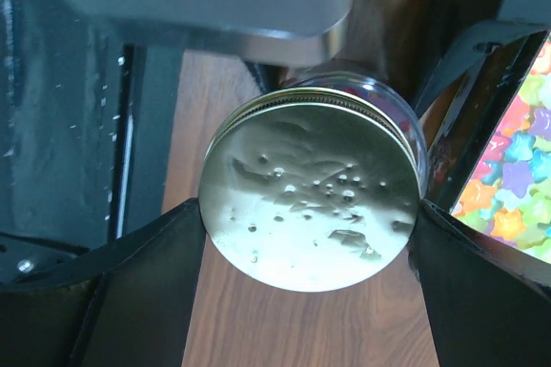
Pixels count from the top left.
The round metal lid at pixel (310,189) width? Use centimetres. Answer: 8.1 cm
